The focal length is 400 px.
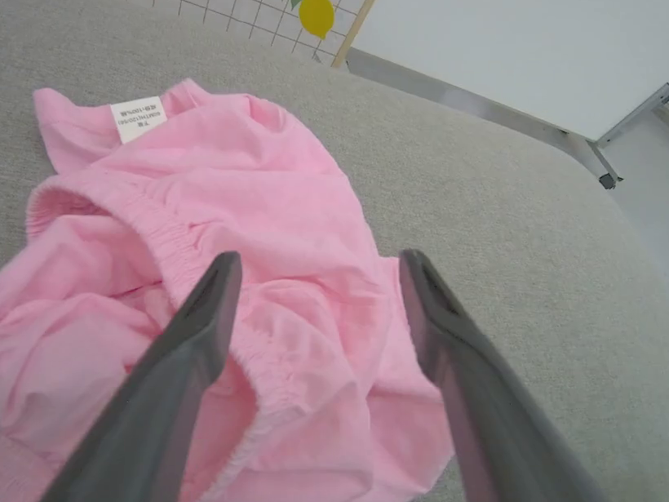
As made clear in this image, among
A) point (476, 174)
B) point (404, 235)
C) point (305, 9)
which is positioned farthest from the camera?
point (305, 9)

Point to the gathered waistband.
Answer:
(168, 228)

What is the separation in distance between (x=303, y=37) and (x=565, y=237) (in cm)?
61.3

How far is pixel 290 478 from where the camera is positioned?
0.15 metres

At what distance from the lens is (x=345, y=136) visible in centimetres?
32.4

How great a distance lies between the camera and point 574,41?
1.05 metres

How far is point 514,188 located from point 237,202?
336 millimetres

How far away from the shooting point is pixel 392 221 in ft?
0.97

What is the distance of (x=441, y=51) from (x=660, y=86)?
732 mm

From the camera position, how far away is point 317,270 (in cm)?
17.7

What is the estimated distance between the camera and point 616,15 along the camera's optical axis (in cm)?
100.2

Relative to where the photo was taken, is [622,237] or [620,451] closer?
[620,451]

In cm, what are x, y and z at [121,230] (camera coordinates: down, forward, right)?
(-0.8, 15.6, -8.6)

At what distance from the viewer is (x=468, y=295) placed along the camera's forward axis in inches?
11.59

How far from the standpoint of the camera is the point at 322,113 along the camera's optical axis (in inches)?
12.95

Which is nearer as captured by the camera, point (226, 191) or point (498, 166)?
point (226, 191)

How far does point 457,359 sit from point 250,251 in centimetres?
10.7

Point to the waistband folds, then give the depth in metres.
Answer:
[273, 339], 0.141 metres

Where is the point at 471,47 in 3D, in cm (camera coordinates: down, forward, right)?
(-51.5, 102.2, 34.6)
